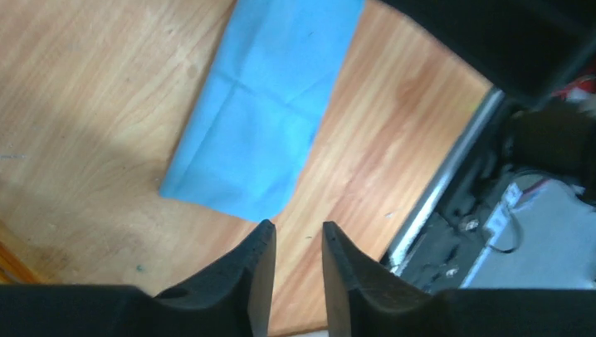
For this photo, is the spot at pixel x=336, y=222 or the spot at pixel x=158, y=234 closer to the camera? the spot at pixel x=158, y=234
closer to camera: the cloth near x=271, y=103 or the spot at pixel x=583, y=242? the cloth near x=271, y=103
How far is the spot at pixel x=396, y=48 from where the picture was taken? around 8.5 inches
Estimate the distance that separates the spot at pixel x=396, y=48 and the cloth near x=271, y=103. around 3.5 inches
What is the distance between the camera and the spot at pixel x=354, y=91? around 8.2 inches
How far do you reckon the spot at pixel x=354, y=91 is from the spot at pixel x=24, y=259? around 7.0 inches
Of the spot at pixel x=499, y=154 and the spot at pixel x=24, y=259, which is a longer way from the camera? the spot at pixel x=499, y=154
